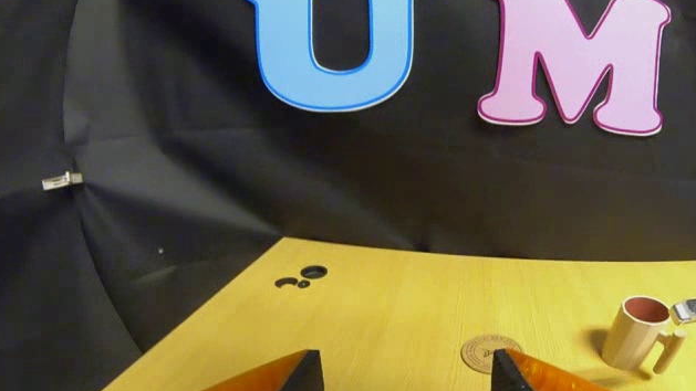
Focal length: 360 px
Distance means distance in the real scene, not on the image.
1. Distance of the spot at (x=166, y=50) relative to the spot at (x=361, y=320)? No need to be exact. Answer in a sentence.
Between the spot at (x=361, y=320) and the spot at (x=166, y=50), the distance is 68 centimeters.
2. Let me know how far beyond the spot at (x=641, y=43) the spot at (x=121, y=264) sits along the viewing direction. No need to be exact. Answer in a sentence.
The front-to-back separation from the spot at (x=641, y=43) back to the spot at (x=121, y=264) is 29 centimeters.
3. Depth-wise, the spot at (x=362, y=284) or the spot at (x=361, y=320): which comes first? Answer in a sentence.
Weighing the spot at (x=362, y=284) against the spot at (x=361, y=320) for camera distance, the nearer is the spot at (x=361, y=320).
